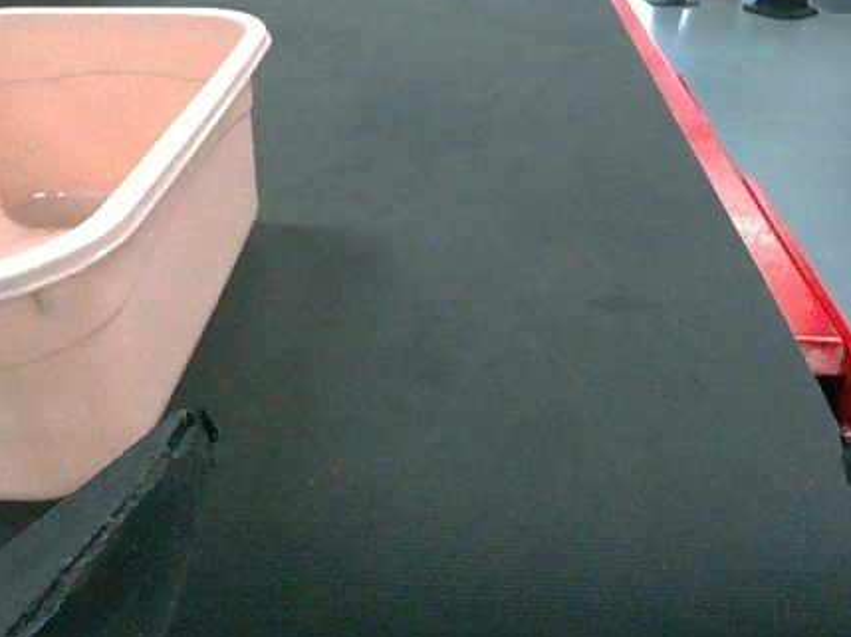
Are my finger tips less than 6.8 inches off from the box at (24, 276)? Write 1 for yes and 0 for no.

0

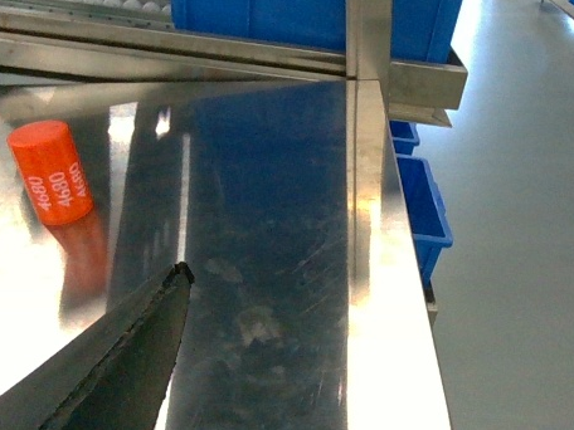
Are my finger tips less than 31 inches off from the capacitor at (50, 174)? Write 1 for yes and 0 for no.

1

